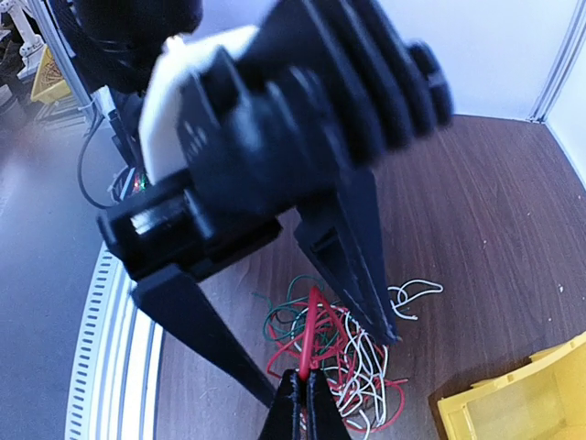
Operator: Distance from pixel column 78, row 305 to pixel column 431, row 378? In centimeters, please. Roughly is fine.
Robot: 45
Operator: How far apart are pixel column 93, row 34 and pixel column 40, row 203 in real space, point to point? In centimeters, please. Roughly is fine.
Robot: 54
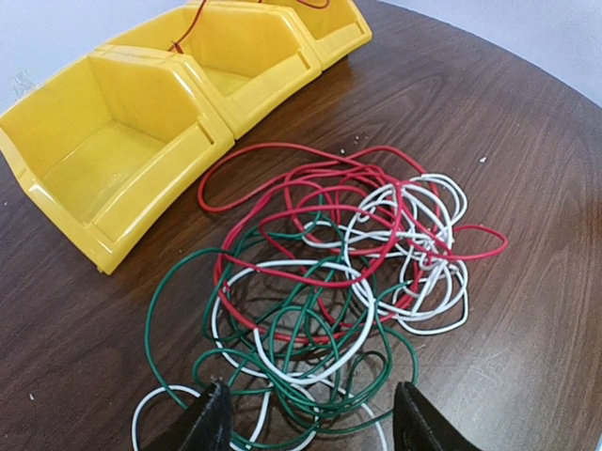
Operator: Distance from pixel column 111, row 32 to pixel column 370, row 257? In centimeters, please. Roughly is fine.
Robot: 53
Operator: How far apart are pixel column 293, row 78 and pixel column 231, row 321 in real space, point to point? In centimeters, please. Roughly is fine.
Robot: 20
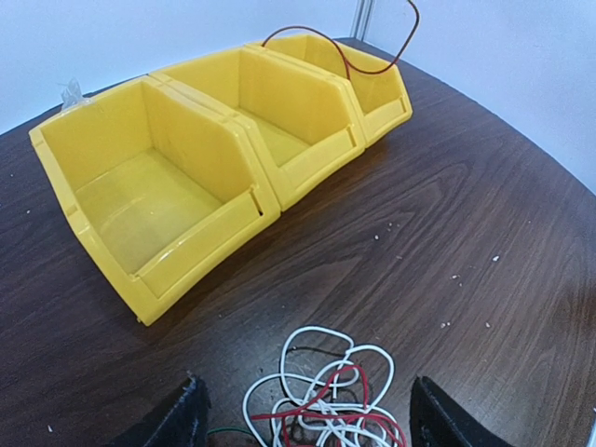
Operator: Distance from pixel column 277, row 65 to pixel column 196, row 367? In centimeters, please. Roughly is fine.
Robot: 27
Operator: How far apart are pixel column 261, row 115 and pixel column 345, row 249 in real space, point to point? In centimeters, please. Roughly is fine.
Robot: 19
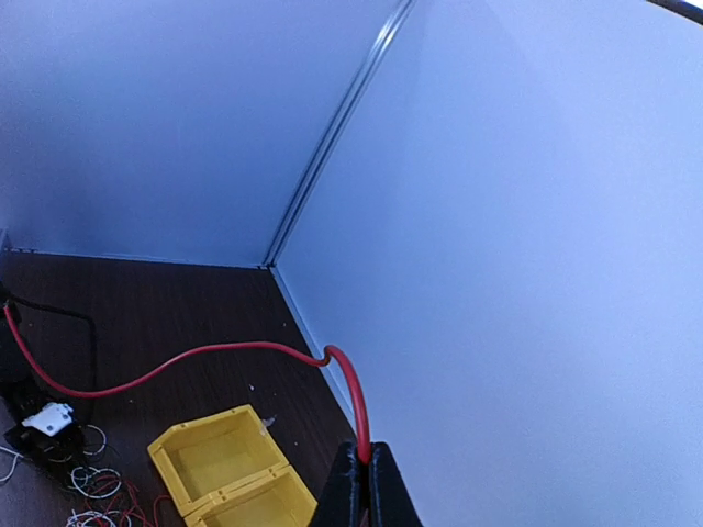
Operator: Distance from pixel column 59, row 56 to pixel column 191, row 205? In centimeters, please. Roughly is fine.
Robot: 46
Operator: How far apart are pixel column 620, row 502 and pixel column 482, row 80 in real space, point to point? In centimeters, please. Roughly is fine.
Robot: 71
